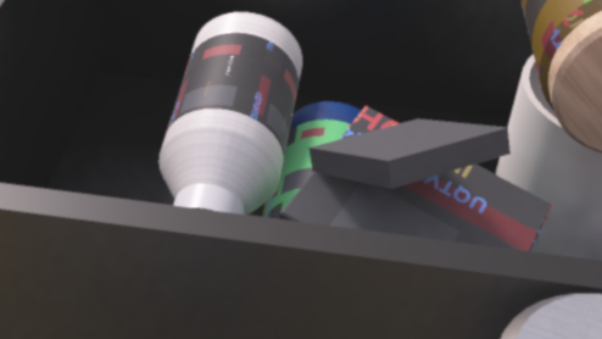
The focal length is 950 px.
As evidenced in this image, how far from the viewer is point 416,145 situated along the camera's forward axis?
0.343m

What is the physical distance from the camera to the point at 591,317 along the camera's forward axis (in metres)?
0.270

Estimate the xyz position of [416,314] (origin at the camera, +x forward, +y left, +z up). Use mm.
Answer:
(298, -36, -45)

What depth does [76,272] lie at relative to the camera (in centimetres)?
30.5

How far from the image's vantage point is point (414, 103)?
21.57 inches

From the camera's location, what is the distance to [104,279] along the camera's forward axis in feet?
1.002

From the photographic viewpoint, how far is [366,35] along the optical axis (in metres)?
0.524

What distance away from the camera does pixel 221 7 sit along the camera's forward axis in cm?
52.2

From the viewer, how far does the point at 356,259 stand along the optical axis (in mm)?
286

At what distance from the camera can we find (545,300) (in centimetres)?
27.9
